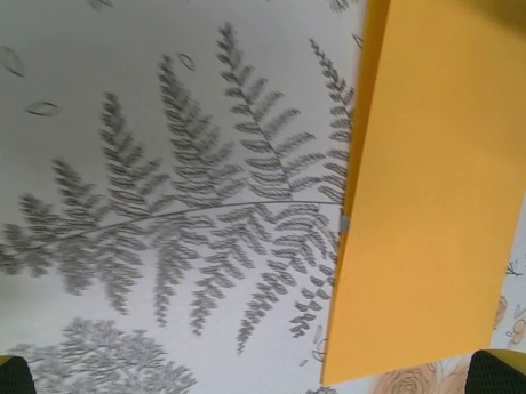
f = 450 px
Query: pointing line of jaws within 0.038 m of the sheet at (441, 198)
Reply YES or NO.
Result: NO.
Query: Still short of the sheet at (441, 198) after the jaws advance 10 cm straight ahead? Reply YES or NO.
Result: NO.
